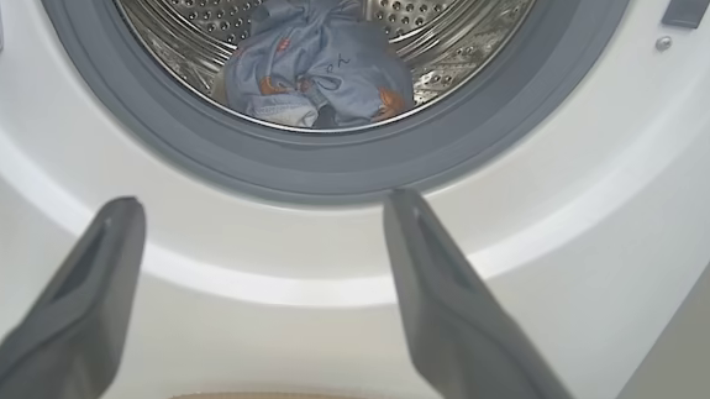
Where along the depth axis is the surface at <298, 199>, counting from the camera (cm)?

Somewhere near 41.9 centimeters.

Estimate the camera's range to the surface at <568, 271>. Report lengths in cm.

The camera is 45.2 centimeters from the surface at <568, 271>.

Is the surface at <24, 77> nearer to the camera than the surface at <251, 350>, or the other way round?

Should be the surface at <24, 77>.

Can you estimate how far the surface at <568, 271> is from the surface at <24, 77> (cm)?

Around 38.1 centimeters.

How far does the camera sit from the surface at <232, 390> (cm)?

50.3 centimeters, roughly.

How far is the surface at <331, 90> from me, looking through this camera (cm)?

Looks like 48.8 centimeters.

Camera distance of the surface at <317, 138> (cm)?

Roughly 45.4 centimeters.

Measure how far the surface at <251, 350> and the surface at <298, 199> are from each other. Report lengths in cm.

The distance is about 13.3 centimeters.

